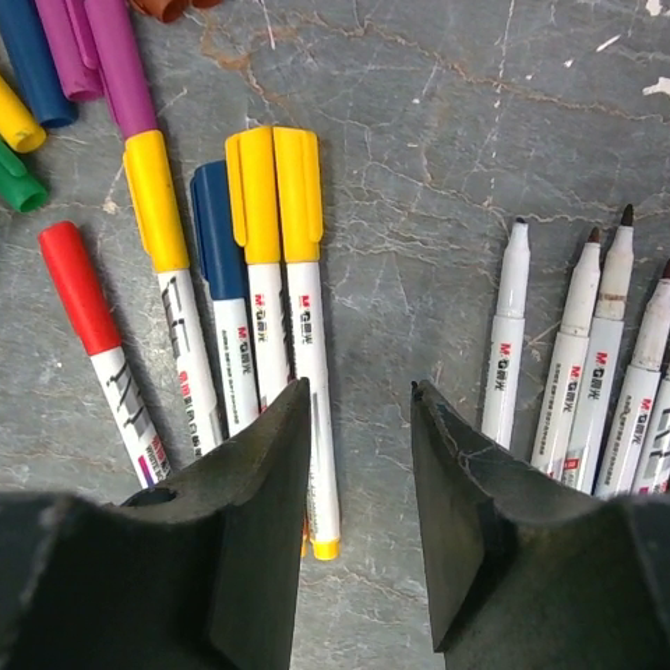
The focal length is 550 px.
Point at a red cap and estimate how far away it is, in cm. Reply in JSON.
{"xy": [74, 275], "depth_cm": 16.7}
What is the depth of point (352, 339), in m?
0.180
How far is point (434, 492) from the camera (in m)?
0.094
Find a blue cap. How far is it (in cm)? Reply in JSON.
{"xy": [219, 251], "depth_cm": 16.6}
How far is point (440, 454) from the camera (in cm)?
9.6
